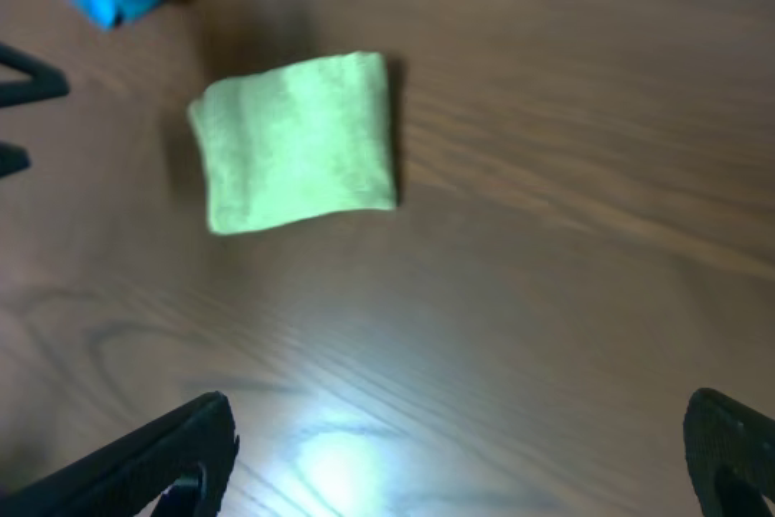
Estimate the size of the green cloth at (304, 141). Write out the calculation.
Actual span: about 15.1 cm
Edges: (203, 157), (388, 128)
Span in the image = sqrt((388 - 203)^2 + (157 - 128)^2) = 187 px
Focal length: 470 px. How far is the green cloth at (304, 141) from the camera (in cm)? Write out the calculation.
Distance = focal length * actual span / span in the image = 470 * 15.1 / 187 = 38.0 cm
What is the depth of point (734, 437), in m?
0.076
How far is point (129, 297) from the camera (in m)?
0.400
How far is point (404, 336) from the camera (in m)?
0.346
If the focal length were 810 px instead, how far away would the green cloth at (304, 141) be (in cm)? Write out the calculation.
Distance = focal length * actual span / span in the image = 810 * 15.1 / 187 = 65.4 cm
